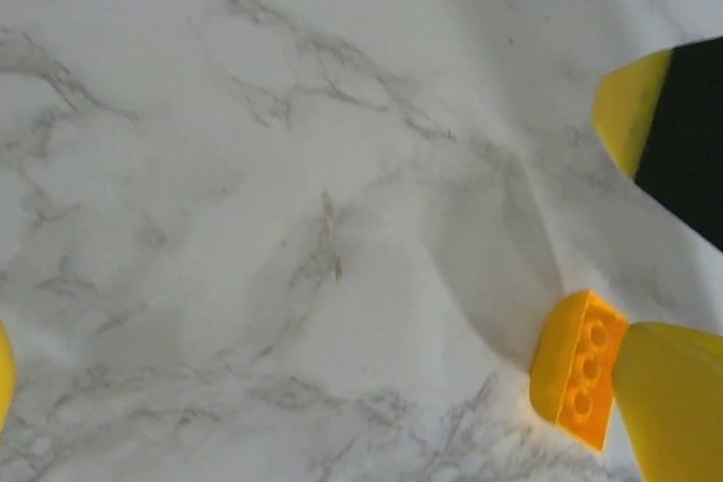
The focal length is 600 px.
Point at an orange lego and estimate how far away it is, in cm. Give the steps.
Pixel: (582, 333)
Edge pixels: (562, 429), (590, 292)
Size in pixels = √((590 - 562)² + (429 - 292)²) = 140 px
Physical size ≈ 6.2 cm
Distance = focal length · physical size / size in pixels = 600 · 6.2 / 140 = 26.6 cm
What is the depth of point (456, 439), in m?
0.25
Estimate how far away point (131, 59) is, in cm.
22.1
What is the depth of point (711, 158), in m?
0.14
